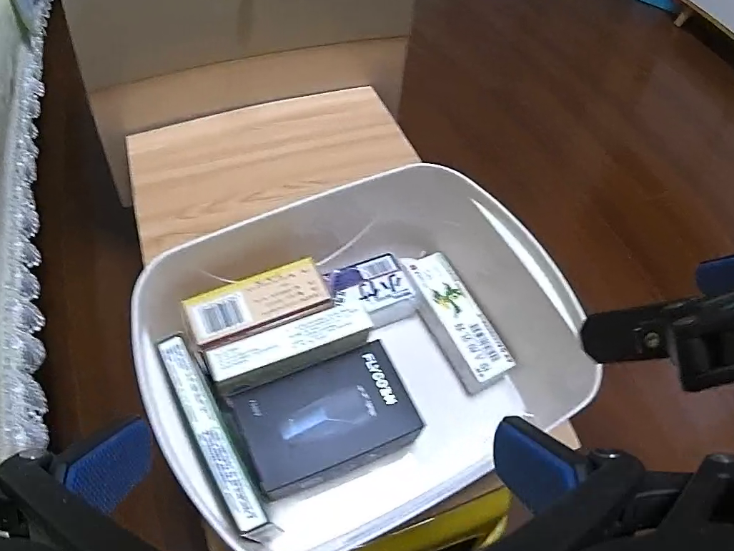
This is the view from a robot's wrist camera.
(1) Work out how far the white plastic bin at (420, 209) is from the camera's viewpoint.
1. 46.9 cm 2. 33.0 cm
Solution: 1.
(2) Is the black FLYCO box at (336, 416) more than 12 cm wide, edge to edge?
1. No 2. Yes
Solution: 1.
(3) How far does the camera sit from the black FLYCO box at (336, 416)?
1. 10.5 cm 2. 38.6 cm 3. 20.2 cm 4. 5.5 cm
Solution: 2.
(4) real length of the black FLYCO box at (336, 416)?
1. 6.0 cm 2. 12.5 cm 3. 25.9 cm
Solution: 2.
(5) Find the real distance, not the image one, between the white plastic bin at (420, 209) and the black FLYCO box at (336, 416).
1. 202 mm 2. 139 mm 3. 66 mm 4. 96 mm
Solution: 1.
